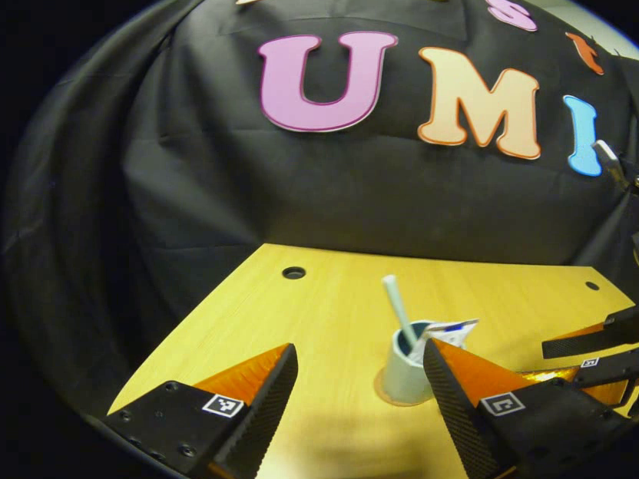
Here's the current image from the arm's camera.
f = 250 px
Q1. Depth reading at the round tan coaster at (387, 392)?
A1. roughly 0.238 m

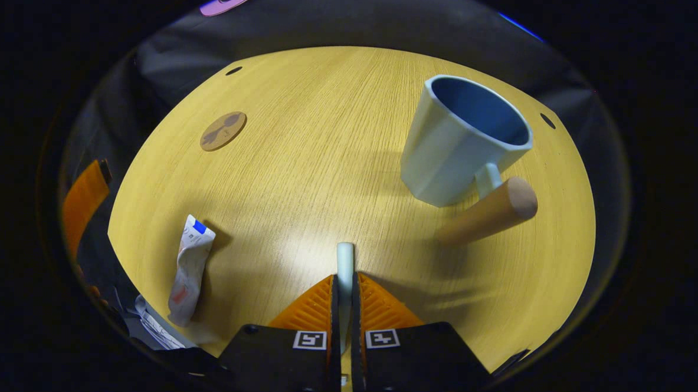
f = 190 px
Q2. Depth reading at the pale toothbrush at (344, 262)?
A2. roughly 0.143 m

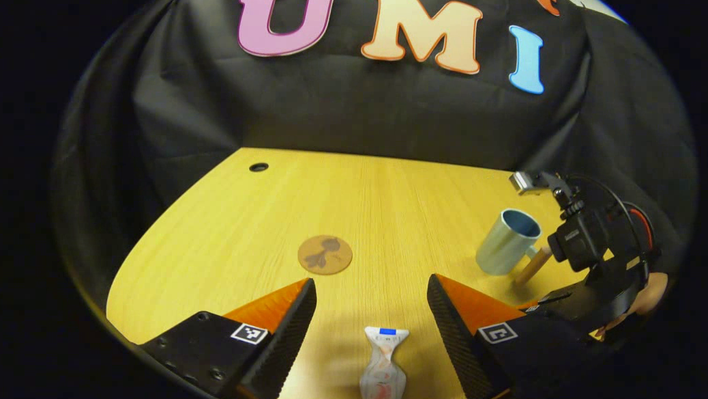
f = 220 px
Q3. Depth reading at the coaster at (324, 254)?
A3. roughly 0.334 m

